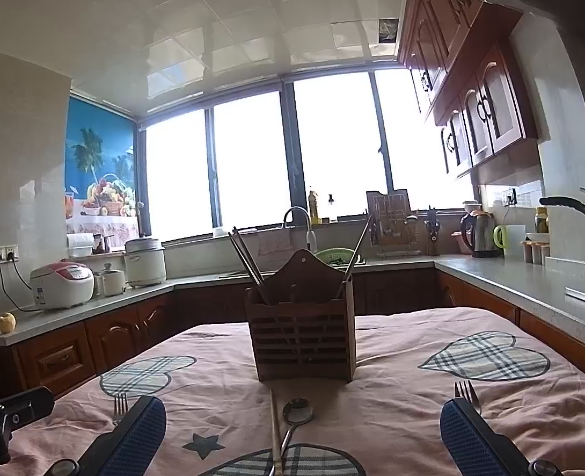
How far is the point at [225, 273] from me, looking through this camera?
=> ~2.04 m
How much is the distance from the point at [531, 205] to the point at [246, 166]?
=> ~1.87 m
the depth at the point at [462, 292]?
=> ~1.00 m
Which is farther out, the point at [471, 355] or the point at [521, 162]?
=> the point at [521, 162]
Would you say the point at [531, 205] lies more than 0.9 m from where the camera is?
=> yes
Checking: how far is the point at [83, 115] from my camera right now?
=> ~1.88 m
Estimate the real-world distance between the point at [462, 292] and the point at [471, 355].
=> ~0.68 m
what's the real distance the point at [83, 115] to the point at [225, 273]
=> ~1.55 m
